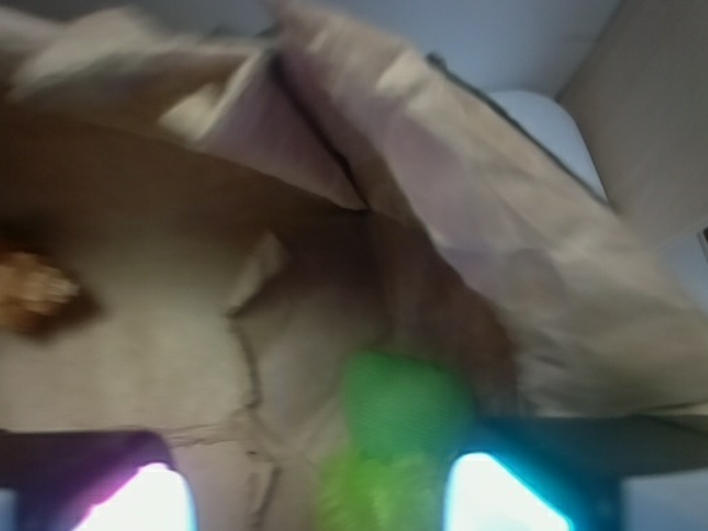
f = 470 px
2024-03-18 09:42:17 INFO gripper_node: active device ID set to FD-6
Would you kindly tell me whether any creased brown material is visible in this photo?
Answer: Yes, creased brown material that looks like paper is visible.
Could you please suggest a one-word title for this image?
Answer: Crumpled
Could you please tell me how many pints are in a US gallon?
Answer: There are eight US pints in one US gallon.
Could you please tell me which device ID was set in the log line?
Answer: The ID is FD-6.
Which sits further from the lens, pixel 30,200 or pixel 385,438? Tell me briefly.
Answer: Pixel 30,200 is more distant.
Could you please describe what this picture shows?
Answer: This is a blurry close-up looking into a crumpled brown paper bag or wrapping, with a soft-looking green and yellow-green object near the bottom, a small orange-brown item at the left, and brightly lit gripper tips at the lower edge.
